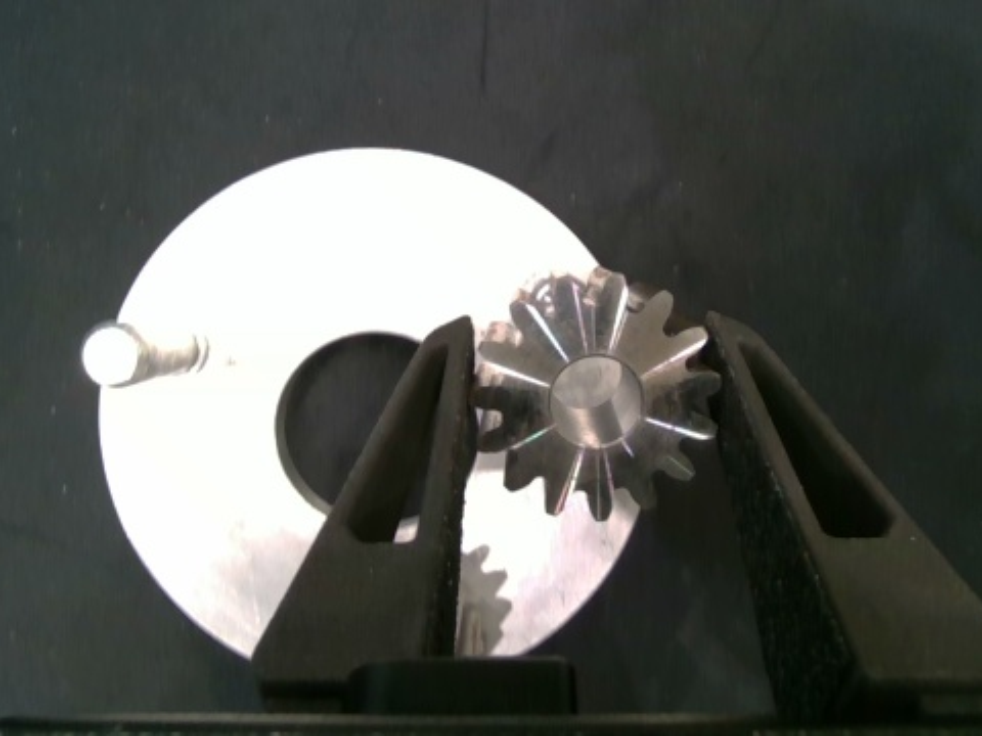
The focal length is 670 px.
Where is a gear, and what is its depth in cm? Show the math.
Location: (590, 391)
Opposite edges: (587, 502), (607, 270)
Span in pixels = sqrt((607 - 587)**2 + (502 - 270)**2) = 233 px
Physical span ~ 3.9 cm
Distance from the camera = focal length * physical span / span in pixels = 670 * 3.9 / 233 = 11.2 cm
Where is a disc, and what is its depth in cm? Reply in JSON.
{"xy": [367, 238], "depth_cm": 15.9}
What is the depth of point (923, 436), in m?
0.173
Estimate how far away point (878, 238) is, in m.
0.168
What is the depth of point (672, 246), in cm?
16.8
